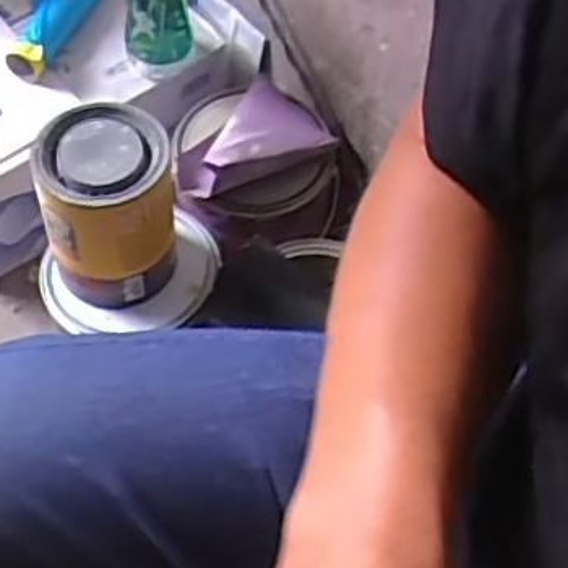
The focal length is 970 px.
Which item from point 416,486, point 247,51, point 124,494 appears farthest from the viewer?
point 247,51

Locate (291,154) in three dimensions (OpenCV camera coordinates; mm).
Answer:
(6, -119, 900)

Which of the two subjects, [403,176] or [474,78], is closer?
[474,78]

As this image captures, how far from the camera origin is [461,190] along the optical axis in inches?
15.00

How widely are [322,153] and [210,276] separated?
17.2cm

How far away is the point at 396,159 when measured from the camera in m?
0.412

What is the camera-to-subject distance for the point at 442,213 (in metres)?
0.382

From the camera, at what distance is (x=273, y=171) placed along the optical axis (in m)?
0.899

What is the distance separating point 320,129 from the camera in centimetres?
93.1

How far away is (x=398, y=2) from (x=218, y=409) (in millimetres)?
456

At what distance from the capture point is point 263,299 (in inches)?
35.35

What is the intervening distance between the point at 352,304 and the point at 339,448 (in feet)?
0.213

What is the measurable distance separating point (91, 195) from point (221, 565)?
0.346m

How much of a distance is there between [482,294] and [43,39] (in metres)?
0.709

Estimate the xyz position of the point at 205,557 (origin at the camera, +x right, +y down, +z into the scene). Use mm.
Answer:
(-38, 132, 463)

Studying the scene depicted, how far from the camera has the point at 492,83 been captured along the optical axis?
0.350 m

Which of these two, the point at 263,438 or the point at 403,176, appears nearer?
the point at 403,176

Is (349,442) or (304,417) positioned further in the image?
(304,417)

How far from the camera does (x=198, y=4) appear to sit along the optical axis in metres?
1.052

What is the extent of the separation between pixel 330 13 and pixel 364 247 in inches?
21.23

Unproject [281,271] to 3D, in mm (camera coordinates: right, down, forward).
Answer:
(-3, -11, 891)

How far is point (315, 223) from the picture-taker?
956mm

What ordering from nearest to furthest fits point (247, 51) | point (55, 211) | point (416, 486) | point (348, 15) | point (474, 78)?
point (416, 486) → point (474, 78) → point (55, 211) → point (348, 15) → point (247, 51)
